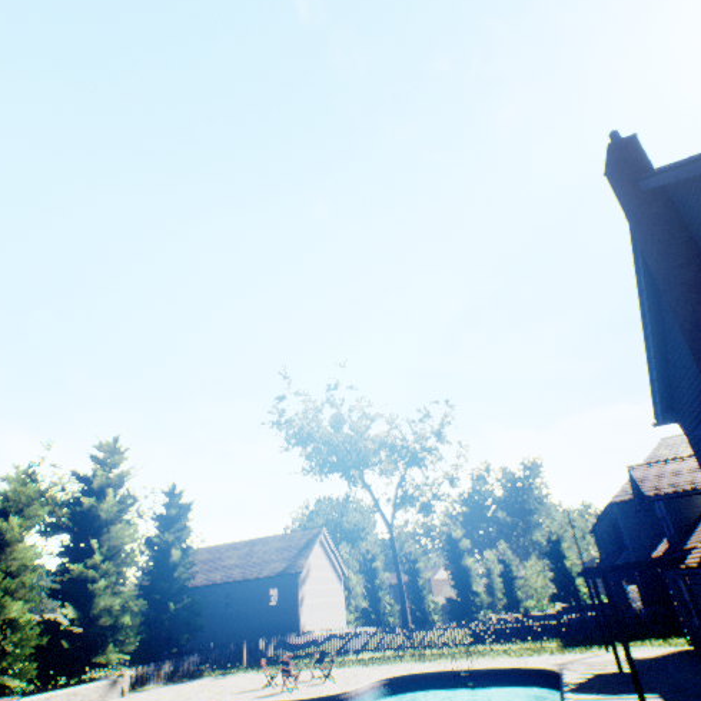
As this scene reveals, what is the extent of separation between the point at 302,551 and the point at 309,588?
3385mm

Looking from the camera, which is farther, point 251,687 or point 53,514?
point 53,514

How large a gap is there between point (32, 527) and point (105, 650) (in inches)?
295

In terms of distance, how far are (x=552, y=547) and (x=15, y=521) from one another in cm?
5021

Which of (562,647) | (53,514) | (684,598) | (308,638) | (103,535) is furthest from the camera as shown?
(53,514)

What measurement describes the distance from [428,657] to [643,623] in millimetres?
10980

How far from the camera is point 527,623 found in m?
24.1

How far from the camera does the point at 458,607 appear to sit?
50020 millimetres

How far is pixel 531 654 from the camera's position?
20188 millimetres

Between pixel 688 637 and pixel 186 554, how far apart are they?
29.3m

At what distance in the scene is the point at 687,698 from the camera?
427 inches

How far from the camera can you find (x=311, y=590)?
4163 centimetres

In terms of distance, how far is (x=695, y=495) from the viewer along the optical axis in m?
17.1

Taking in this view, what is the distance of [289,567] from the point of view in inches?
1622

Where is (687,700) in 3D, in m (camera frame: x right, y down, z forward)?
(8.26, 8.63, 10.72)

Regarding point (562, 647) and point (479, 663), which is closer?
point (479, 663)

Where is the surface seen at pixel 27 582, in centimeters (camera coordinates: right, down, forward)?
(-1481, 1075, 2024)

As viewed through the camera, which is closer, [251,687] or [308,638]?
[251,687]

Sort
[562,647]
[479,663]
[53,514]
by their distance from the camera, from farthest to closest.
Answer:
[53,514]
[562,647]
[479,663]

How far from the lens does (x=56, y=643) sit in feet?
74.3

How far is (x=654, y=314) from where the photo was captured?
12256 mm

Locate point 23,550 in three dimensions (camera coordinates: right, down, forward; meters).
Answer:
(-15.37, 9.47, 20.84)

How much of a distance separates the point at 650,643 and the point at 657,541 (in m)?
8.21
